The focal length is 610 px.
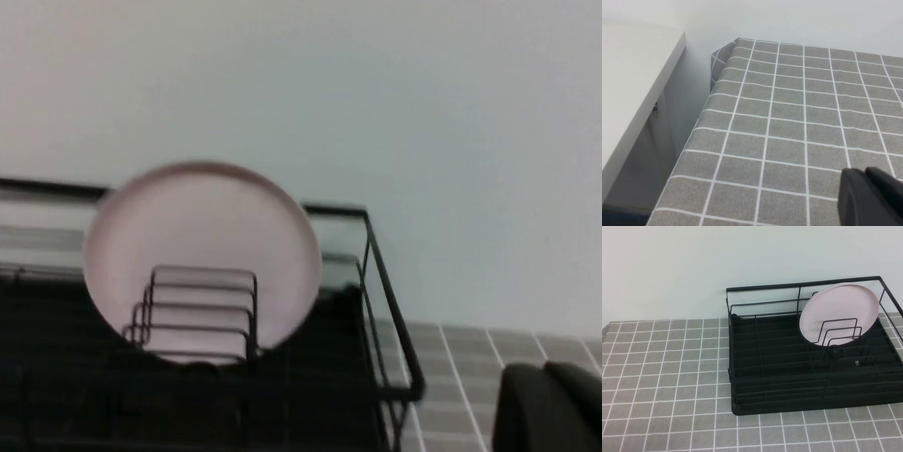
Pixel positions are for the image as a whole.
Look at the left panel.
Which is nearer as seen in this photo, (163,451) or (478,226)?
(163,451)

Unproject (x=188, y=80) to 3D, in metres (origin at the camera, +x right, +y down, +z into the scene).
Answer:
(-0.096, -0.123, 0.522)

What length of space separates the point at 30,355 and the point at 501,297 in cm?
43.0

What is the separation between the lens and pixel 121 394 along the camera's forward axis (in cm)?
42.7

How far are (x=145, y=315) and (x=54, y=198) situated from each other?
6.92 inches

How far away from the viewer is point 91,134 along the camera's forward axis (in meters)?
0.547

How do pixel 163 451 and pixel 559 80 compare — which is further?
pixel 559 80

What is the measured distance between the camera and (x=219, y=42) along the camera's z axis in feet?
1.663

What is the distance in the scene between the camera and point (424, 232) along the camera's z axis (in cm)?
57.4

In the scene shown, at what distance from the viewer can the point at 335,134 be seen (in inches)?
21.17

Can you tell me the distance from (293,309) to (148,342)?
11.5 cm

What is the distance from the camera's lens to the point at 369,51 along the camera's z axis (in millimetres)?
506

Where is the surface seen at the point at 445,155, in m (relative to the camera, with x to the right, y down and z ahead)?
(0.128, -0.062, 0.542)

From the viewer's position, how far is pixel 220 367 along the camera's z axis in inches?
18.16

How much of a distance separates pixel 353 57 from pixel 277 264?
0.182m

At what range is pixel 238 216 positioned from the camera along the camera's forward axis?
0.480 metres
